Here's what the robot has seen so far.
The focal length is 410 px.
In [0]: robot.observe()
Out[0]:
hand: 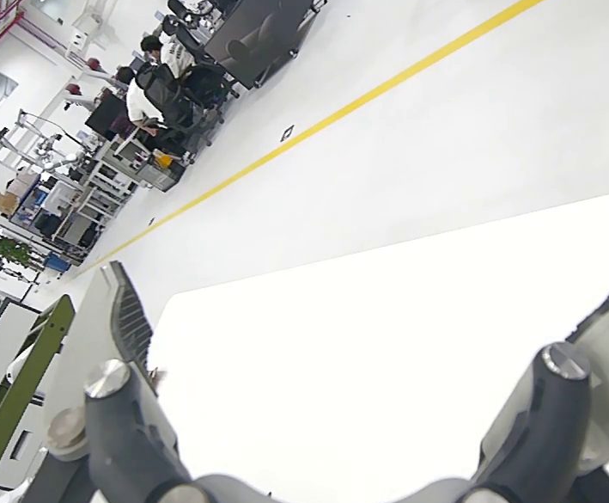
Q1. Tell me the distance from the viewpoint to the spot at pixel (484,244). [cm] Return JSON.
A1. {"answer_cm": 36.6}

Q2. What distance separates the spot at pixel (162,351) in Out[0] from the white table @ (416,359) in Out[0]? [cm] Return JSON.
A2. {"answer_cm": 62.2}

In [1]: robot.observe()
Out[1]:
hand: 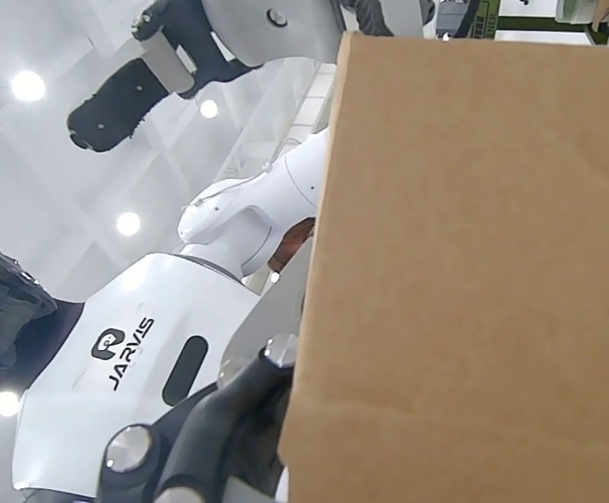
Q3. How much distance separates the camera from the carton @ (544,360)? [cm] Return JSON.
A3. {"answer_cm": 5.3}

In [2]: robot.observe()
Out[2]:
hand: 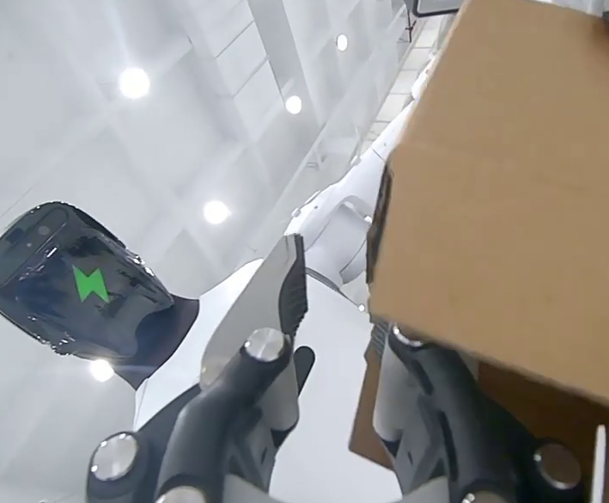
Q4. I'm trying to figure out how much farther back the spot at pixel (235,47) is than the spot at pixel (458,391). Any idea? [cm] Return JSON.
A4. {"answer_cm": 442.7}

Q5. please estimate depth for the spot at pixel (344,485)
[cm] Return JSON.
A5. {"answer_cm": 39.0}

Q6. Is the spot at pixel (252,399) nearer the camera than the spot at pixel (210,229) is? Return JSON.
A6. {"answer": true}

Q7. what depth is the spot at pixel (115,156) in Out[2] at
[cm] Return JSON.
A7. {"answer_cm": 404.0}

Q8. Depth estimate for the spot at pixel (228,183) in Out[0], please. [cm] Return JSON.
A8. {"answer_cm": 291.0}

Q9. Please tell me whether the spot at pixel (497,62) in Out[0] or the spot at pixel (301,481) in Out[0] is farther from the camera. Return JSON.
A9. {"answer": "spot at pixel (497,62) in Out[0]"}

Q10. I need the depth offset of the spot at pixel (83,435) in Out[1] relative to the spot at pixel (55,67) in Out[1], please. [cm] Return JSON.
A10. {"answer_cm": -347.7}

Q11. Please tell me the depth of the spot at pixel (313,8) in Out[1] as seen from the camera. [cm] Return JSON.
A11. {"answer_cm": 14.3}

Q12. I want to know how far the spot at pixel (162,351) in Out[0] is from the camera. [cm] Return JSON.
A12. {"answer_cm": 85.2}

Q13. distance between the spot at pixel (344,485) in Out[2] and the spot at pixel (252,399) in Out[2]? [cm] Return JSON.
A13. {"answer_cm": 37.1}

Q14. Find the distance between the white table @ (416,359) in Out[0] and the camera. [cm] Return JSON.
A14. {"answer_cm": 37.2}

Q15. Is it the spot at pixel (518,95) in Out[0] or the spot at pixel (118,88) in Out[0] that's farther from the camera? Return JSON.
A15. {"answer": "spot at pixel (118,88) in Out[0]"}

